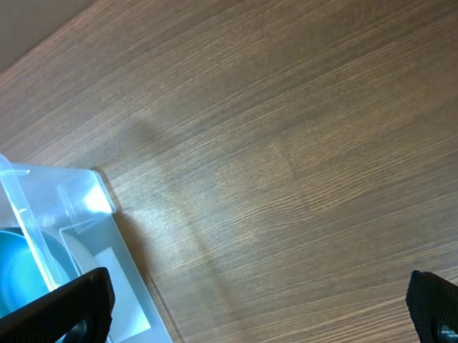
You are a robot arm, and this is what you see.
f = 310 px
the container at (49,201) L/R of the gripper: left
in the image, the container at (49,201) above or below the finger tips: above
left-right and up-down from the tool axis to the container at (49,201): 9.4 inches left and 3.8 inches down
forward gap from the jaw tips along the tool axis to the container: 8.4 inches
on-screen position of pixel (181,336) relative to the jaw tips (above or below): below
